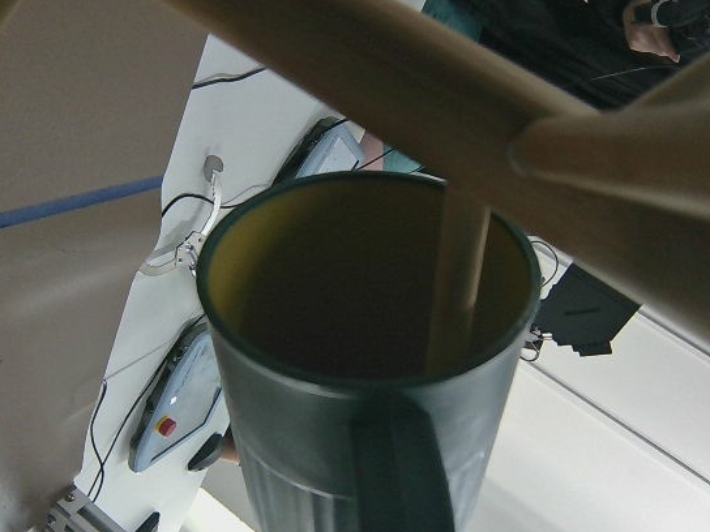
Prompt: What's the distance between pixel (x=402, y=111) and pixel (x=43, y=111)?
a) 271mm b) 128mm c) 1215mm d) 574mm
Response: a)

Prompt: What's the distance from my viewpoint to pixel (x=210, y=82)?
a) 393mm b) 159mm c) 617mm d) 250mm
Response: c)

Prompt: In three-dimensional space, how far apart are pixel (x=298, y=134) and pixel (x=367, y=189)?
a) 1247mm b) 735mm
Response: b)

Prompt: Please compute the straight-line distance between pixel (x=108, y=14) and pixel (x=572, y=116).
a) 163mm b) 937mm c) 523mm d) 292mm
Response: d)

